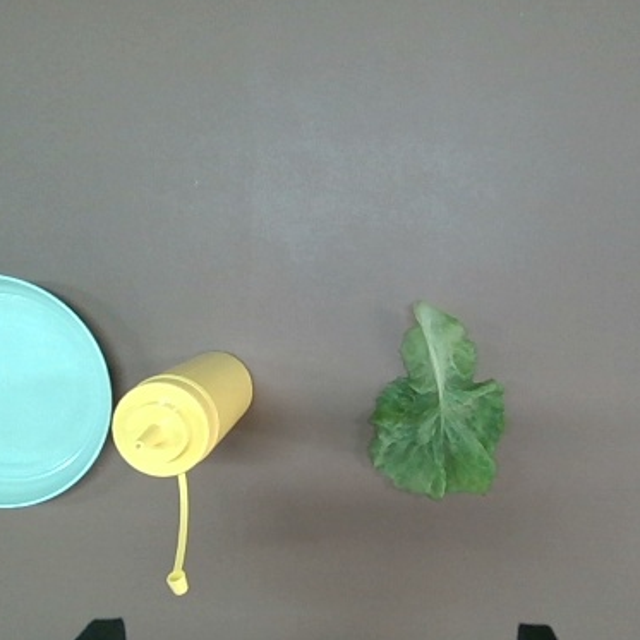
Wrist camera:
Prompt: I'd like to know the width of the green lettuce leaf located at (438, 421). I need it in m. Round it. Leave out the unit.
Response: 0.11

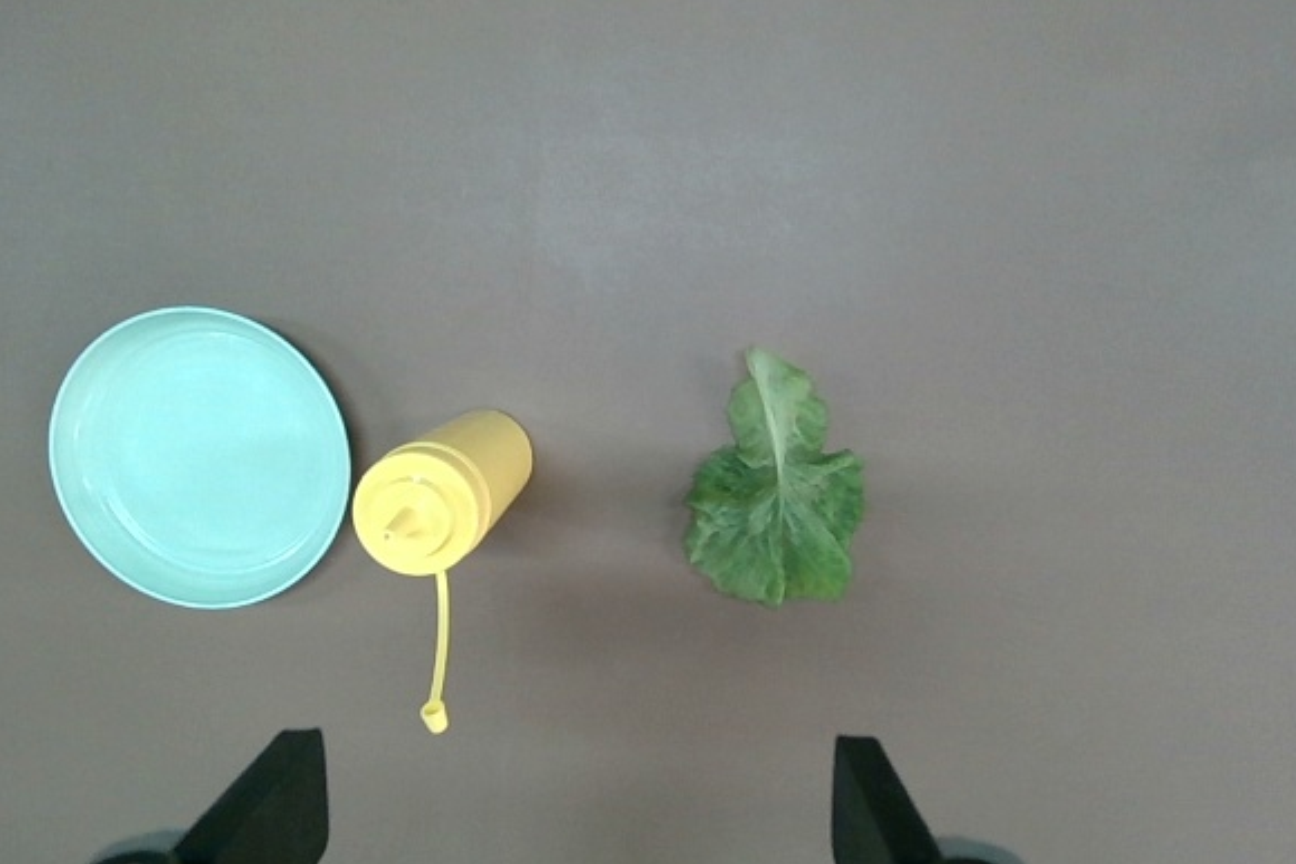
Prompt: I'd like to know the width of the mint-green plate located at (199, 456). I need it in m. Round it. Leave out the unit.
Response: 0.20

